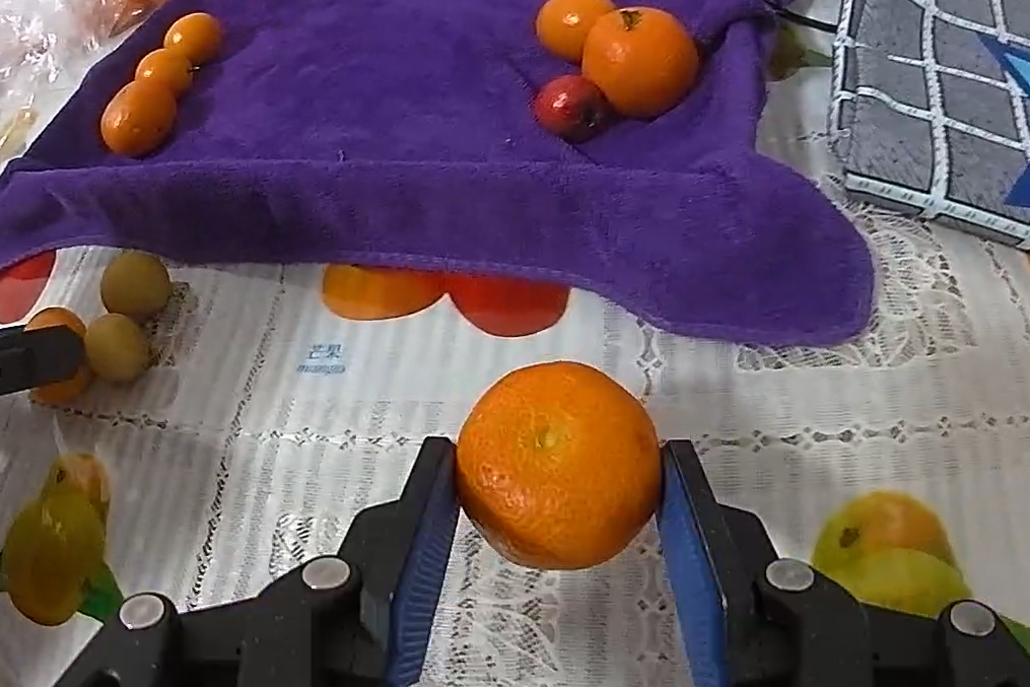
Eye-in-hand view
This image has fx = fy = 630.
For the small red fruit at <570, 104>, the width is 24 mm.
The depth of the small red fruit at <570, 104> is 207 mm.
